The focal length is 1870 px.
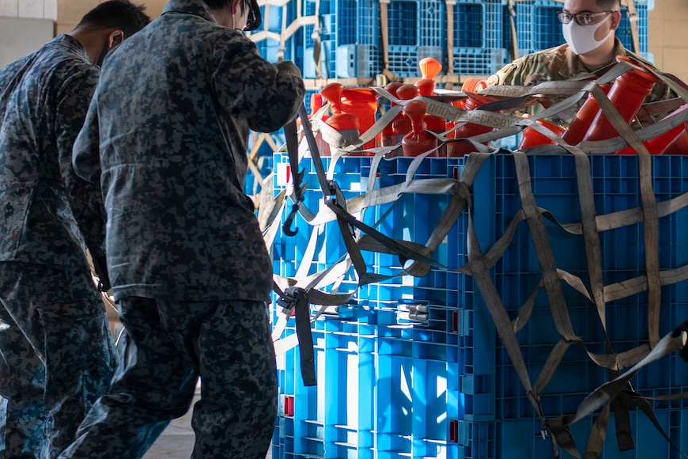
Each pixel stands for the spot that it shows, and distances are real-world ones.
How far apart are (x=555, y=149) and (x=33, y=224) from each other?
5.67 ft

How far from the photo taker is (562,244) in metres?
5.69

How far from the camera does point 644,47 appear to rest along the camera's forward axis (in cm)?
1048

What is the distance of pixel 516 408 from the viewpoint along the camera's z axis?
220 inches

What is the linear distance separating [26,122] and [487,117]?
151cm

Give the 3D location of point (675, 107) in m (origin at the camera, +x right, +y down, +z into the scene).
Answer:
(1.09, -0.40, 6.10)

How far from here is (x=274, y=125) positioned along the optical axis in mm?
5331

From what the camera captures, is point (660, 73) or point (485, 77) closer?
point (660, 73)

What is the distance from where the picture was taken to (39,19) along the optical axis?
46.8 ft

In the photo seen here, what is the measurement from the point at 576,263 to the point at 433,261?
45 cm

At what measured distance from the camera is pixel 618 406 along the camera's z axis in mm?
5507

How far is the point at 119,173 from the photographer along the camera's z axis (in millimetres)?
5466

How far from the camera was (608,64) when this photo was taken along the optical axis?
679cm

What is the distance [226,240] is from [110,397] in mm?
618

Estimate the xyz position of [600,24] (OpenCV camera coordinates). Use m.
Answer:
(0.94, -0.75, 6.81)

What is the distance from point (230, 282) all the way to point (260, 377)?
0.95 ft

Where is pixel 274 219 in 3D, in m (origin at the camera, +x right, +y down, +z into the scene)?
(-0.24, -0.03, 6.58)

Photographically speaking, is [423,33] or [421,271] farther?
[423,33]

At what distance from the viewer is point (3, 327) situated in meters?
6.41

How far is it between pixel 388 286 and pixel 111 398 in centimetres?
98

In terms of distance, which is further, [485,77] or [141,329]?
[485,77]
